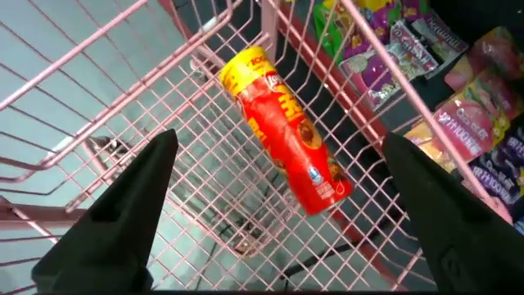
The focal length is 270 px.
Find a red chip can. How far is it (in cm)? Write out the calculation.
Pixel: (284, 130)
Edges: (235, 56), (333, 205)
Size in the image = √((333 - 235)² + (205 - 56)²) = 178 px
Physical size ≈ 19.1 cm
Distance = focal length × physical size / size in the image = 270 × 19.1 / 178 = 29.0 cm
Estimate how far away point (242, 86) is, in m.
0.294
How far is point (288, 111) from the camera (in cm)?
29.0
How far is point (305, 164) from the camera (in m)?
0.284
